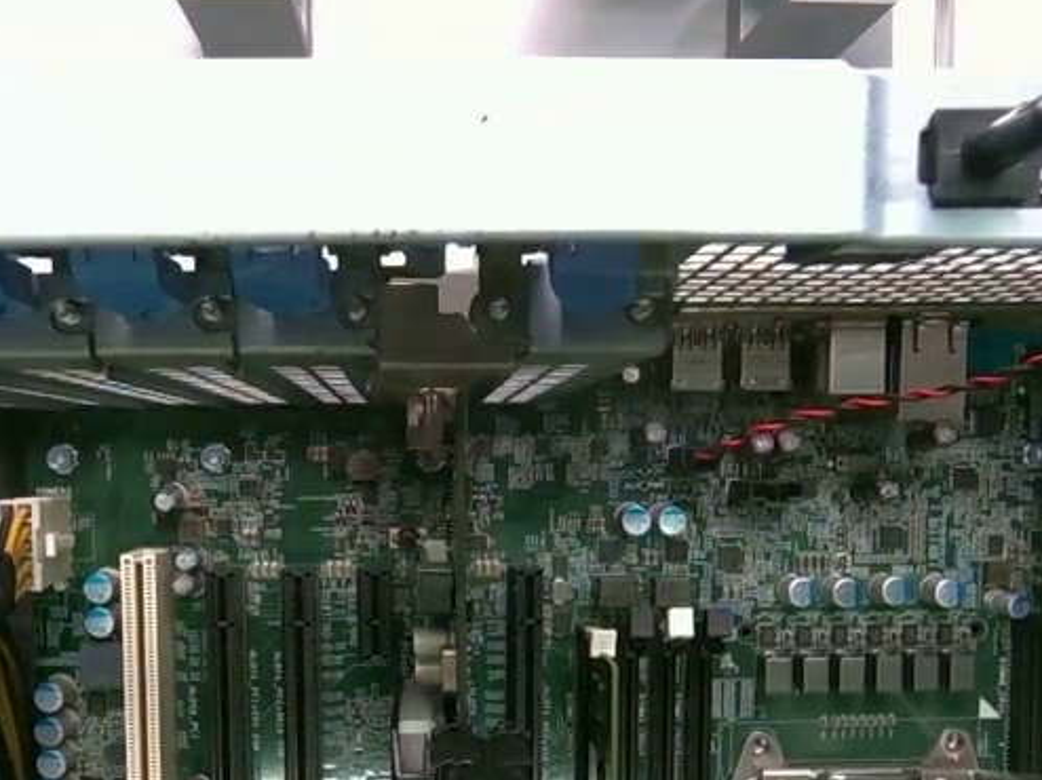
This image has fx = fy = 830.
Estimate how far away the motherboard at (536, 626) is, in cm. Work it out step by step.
Real span ≈ 27.7 cm
Edges: (37, 609), (1036, 645)
Apparent span = √((1036 - 37)² + (645 - 609)²) = 1000 px
Depth = focal length × real span / apparent span = 830 × 27.7 / 1000 = 23.0 cm
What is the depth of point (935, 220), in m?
0.08
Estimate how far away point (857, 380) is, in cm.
20.1
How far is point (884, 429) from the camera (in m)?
0.23
